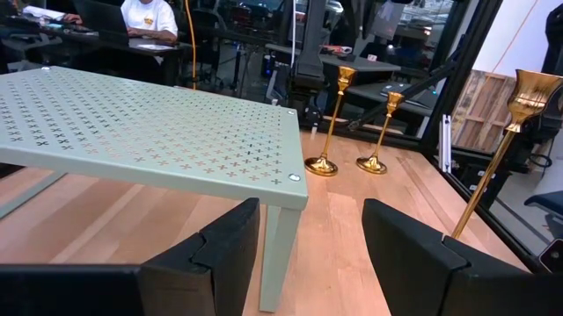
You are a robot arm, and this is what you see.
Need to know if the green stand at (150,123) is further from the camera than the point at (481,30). Nope
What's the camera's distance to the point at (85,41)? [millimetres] About 1893mm.
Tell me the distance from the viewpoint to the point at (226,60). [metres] The camera is 3.324m from the point at (226,60).
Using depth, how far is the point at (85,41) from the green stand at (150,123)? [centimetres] 217.1cm or so.
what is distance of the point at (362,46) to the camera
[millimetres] The depth is 1603mm.
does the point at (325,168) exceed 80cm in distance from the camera Nope
